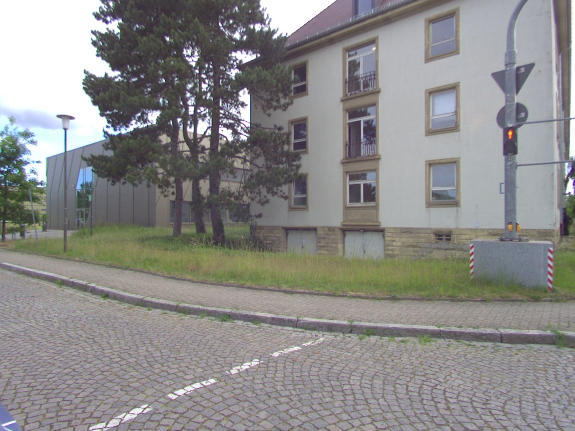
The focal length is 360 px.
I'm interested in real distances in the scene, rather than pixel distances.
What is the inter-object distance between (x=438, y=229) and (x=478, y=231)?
1.66m

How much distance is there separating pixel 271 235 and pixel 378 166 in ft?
27.2

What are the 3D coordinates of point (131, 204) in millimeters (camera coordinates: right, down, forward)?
(-15479, -1072, 34649)

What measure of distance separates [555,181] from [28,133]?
90.8 ft

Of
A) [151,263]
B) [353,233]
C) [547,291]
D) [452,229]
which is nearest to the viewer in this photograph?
[547,291]

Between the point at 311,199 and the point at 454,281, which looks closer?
the point at 454,281

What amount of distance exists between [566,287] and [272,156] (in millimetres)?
12410

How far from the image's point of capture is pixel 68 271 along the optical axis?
992 centimetres

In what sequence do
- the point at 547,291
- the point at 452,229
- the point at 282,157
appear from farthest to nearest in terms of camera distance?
the point at 282,157 > the point at 452,229 > the point at 547,291

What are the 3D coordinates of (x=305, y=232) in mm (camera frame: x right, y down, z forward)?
(1127, 1037, 22786)

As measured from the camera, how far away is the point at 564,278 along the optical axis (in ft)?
25.2

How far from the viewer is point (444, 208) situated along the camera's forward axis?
1759cm

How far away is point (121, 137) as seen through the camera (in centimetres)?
1768

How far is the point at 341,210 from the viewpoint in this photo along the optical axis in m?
20.8

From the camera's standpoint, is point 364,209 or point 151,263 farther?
point 364,209

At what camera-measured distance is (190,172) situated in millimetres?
15133

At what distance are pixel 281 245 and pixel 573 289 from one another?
1721 centimetres

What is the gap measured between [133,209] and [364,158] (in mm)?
24422

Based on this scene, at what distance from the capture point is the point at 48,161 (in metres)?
48.0

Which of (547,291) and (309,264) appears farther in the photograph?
(309,264)

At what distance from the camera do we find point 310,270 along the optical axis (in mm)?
8026

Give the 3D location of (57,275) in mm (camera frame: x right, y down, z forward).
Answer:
(-6203, 1579, 9286)

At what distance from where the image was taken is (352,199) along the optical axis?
2242 centimetres
